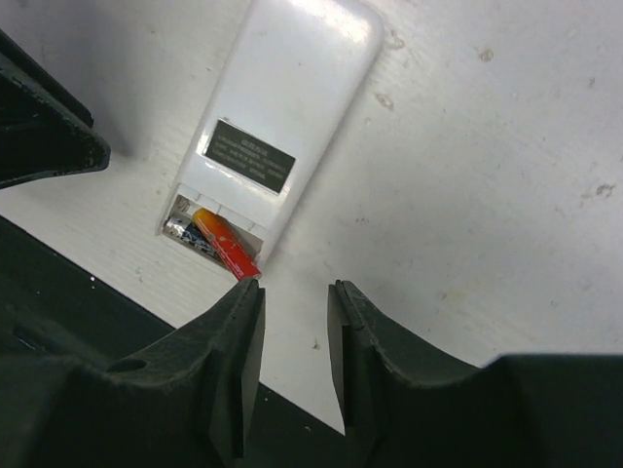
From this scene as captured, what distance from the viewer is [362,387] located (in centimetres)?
7.8

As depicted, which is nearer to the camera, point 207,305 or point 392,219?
point 392,219

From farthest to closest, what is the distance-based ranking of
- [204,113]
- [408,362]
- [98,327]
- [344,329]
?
[98,327] → [204,113] → [344,329] → [408,362]

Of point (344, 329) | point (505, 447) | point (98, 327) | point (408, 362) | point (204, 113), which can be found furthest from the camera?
point (98, 327)

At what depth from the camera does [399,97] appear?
0.604 feet

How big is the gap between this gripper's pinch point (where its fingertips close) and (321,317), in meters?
0.07

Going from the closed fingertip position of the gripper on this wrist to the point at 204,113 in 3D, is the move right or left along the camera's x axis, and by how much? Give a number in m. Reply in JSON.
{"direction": "left", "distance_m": 0.040}

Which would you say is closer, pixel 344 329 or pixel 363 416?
pixel 363 416

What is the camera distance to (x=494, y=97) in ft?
0.59

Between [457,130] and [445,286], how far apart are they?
0.239ft

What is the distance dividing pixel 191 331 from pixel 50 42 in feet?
0.59

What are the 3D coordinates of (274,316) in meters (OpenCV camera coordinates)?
(-0.020, 0.043, 0.220)

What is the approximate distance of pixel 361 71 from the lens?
0.17m

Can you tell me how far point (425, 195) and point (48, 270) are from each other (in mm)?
205

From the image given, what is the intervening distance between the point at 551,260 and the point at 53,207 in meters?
0.25

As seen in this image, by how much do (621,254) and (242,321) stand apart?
179mm

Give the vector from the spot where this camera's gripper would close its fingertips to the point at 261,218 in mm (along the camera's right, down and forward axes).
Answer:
(-16, -25, 38)

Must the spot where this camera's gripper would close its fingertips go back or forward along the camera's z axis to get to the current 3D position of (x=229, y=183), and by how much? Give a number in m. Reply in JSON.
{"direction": "forward", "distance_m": 0.036}

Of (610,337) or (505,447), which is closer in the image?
(505,447)

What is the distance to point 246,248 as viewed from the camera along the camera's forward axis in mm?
196

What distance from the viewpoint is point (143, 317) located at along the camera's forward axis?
0.754 ft

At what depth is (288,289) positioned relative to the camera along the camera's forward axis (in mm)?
215

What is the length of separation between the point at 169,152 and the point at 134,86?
34mm

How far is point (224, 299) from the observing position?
116 mm

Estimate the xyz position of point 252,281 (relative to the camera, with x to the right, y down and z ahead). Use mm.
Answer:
(-19, 15, 139)

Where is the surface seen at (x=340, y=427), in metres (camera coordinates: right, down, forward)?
(0.016, 0.107, 0.233)

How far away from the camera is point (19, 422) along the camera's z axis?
0.098 ft
